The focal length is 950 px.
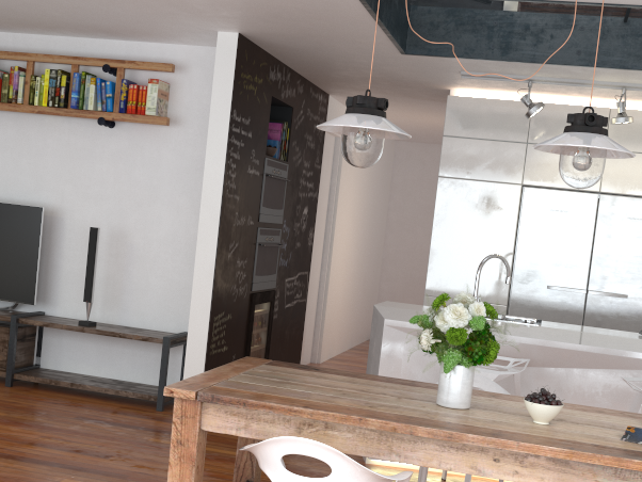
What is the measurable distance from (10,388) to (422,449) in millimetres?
4190

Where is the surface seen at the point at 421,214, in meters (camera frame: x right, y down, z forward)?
(1.27, -0.33, 11.89)

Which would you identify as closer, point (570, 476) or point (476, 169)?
point (570, 476)

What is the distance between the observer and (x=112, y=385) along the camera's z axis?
657 centimetres

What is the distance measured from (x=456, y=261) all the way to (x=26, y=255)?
3.17 meters

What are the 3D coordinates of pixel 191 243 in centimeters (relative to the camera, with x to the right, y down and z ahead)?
(-91, 2, 668)

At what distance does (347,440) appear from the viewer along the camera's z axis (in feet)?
10.7

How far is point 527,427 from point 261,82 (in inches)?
151

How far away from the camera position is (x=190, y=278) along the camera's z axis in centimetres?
668

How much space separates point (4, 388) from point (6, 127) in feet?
6.31

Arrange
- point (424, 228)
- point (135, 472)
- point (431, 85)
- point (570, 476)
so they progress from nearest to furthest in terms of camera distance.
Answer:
point (570, 476) < point (135, 472) < point (431, 85) < point (424, 228)

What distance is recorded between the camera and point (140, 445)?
5380mm

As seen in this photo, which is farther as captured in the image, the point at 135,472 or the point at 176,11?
the point at 176,11

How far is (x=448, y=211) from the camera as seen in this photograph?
722 centimetres

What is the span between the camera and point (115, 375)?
6812 mm

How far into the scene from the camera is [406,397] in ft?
12.1

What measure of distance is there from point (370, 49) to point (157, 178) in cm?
179

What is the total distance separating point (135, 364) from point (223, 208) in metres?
1.47

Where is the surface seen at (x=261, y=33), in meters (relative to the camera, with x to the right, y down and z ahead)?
(-0.37, -1.29, 5.97)

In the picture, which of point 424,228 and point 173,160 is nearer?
point 173,160

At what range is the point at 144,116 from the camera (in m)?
6.60

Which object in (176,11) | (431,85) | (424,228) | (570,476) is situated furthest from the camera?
(424,228)

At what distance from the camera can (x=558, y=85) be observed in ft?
21.8
